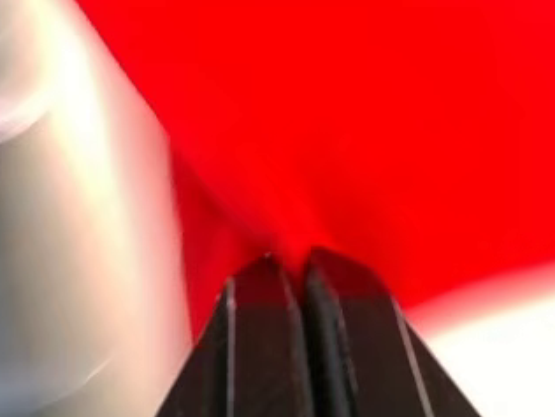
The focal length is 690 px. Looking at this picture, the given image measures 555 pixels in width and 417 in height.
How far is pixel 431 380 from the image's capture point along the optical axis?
6.8 cm

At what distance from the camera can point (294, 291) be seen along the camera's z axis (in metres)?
0.083

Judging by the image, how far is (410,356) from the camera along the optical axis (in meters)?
0.069

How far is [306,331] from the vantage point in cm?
7.6

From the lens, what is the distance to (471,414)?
0.066m

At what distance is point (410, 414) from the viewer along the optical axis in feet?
0.207

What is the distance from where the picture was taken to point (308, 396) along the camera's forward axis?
0.064 metres

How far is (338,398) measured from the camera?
2.56 inches

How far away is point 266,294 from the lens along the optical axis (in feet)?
0.249
